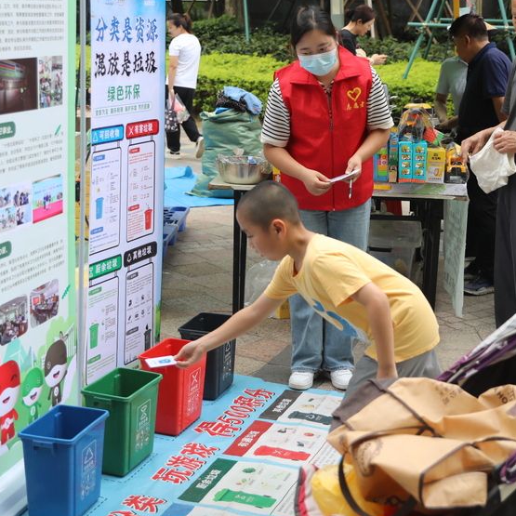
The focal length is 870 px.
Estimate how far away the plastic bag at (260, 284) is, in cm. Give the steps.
Endpoints: (272, 260), (245, 305)
Physical size ~ 31.9 cm
Apparent size = sqrt((272 - 245)**2 + (305 - 260)**2) = 52 px
Depth = focal length * physical size / apparent size = 870 * 31.9 / 52 = 533.7 cm
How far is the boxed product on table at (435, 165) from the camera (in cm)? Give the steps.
Endpoints: (436, 147), (435, 183)
Physical size ~ 21.9 cm
Apparent size = sqrt((436 - 435)**2 + (183 - 147)**2) = 36 px
Depth = focal length * physical size / apparent size = 870 * 21.9 / 36 = 529.2 cm
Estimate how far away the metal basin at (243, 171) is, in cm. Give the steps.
Endpoints: (217, 166), (271, 168)
Physical size ~ 31.9 cm
Apparent size = sqrt((271 - 217)**2 + (168 - 166)**2) = 54 px
Depth = focal length * physical size / apparent size = 870 * 31.9 / 54 = 513.9 cm
